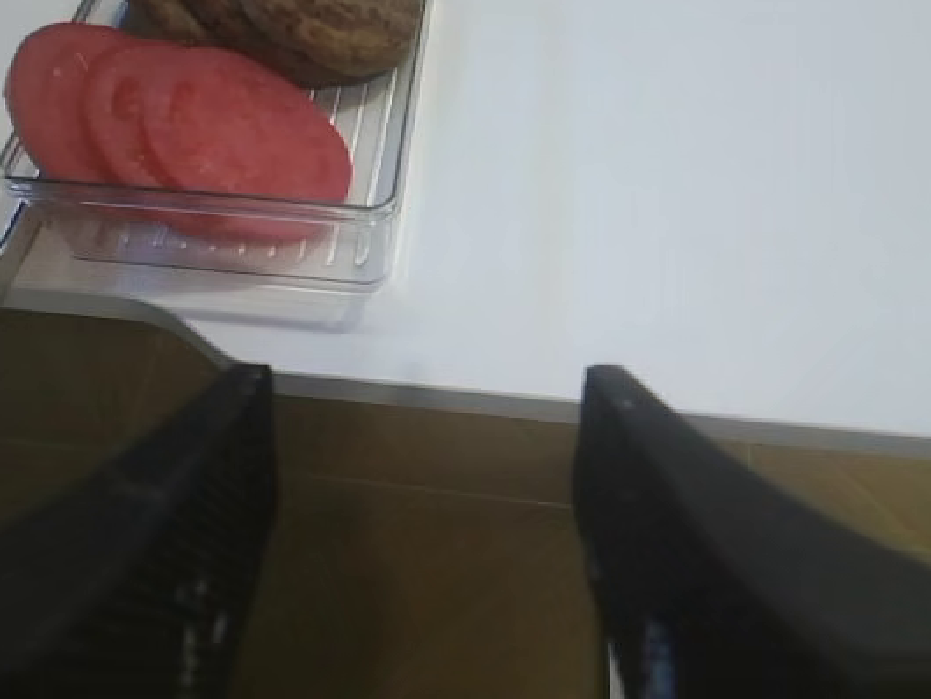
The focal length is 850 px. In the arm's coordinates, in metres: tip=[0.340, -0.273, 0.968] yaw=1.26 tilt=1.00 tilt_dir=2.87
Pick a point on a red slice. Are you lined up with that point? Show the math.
Red slice: at (51, 58)
Where the gripper would land if lowered straight down: (451, 647)
Offset right in the image ≈ -0.134 m
Offset up in the image ≈ 0.176 m
Image right, in the arm's axes = (cos(yaw), sin(yaw)) = (cos(1.26), sin(1.26)) = (0.306, 0.952)
Image up, in the arm's axes = (-sin(yaw), cos(yaw)) = (-0.952, 0.306)
Move = offset right * image right + offset up * image up = -0.134 * (0.306, 0.952) + 0.176 * (-0.952, 0.306) = (-0.209, -0.074) m
Target = tip + move = (0.340, -0.273) + (-0.209, -0.074) = (0.131, -0.347) m
Length of the move = sqrt((-0.209)^2 + (-0.074)^2) = 0.222 m
Lined up (within 0.02 m)? 0.222 >= 0.02, so no
